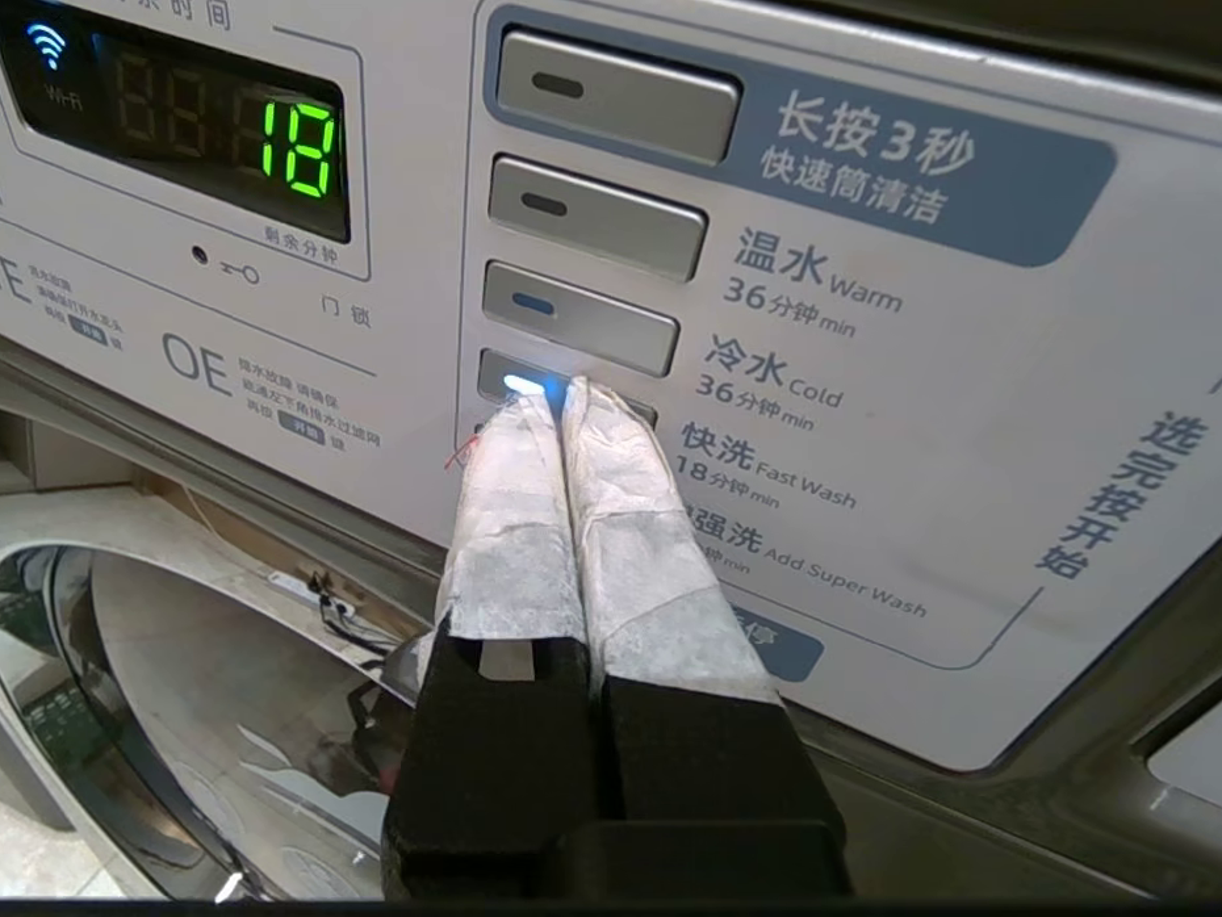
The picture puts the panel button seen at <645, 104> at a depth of 0.096m.
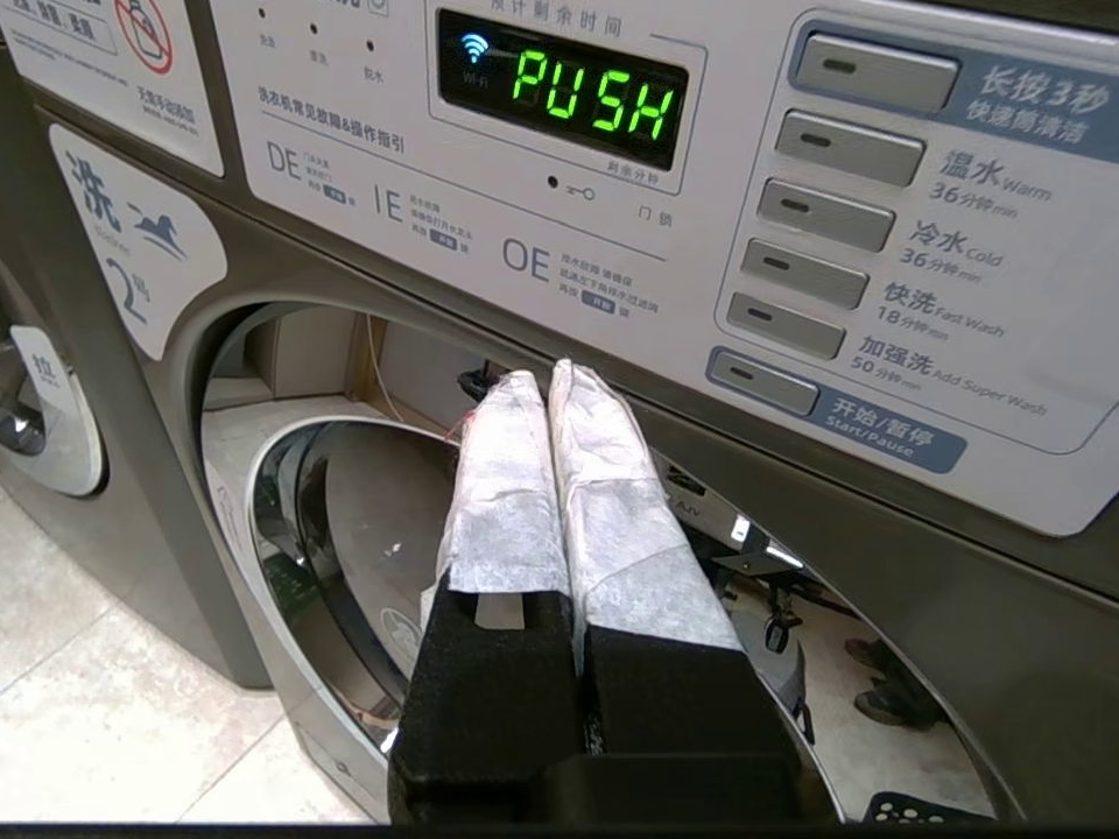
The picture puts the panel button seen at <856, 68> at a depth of 0.149m.
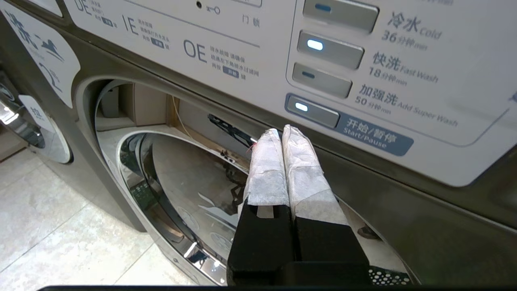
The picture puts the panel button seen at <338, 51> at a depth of 0.112m.
